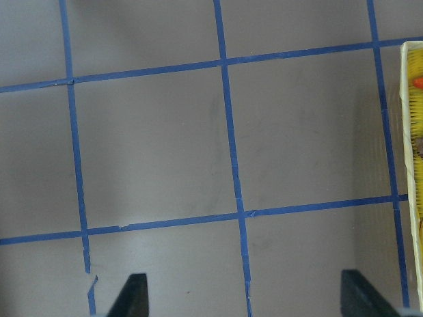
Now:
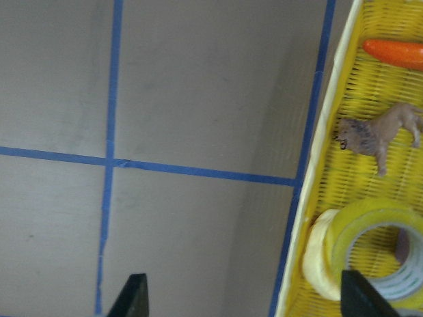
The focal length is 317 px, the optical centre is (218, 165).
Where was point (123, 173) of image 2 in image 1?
[253, 221]
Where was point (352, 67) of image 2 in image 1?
[409, 101]
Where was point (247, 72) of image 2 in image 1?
[331, 123]
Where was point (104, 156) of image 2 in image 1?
[236, 211]
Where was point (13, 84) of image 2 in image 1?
[161, 172]
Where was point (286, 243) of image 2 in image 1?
[401, 252]
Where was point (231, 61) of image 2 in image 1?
[316, 118]
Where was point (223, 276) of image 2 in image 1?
hidden
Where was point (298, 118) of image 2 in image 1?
[379, 147]
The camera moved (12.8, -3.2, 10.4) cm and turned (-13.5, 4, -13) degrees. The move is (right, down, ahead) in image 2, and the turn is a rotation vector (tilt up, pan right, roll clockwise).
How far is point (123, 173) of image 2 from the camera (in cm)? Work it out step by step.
In image 1: (253, 221)
Lens distortion: small
With the camera's turn undone = (253, 221) rotated by (13.5, -4, 13) degrees = (226, 150)
Shift in x = 226 - 123 = 103 px
Pixels from centre = 226 - 218 = 8 px
Depth = (focal length × move right - pixels from centre × move ahead) / shift = (317 × 12.8 - 8 × 10.4) / 103 = (4057.6 - 83.2) / 103 = 3974.4 / 103 = 38.6 cm
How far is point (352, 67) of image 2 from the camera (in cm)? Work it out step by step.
In image 1: (409, 101)
Lens distortion: small
With the camera's turn undone = (409, 101) rotated by (13.5, -4, 13) degrees = (409, 68)
Shift in x = 409 - 352 = 57 px
Pixels from centre = 409 - 218 = 191 px
Depth = (focal length × move right - pixels from centre × move ahead) / shift = (317 × 12.8 - 191 × 10.4) / 57 = (4057.6 - 1986.4) / 57 = 2071.2 / 57 = 36.3 cm
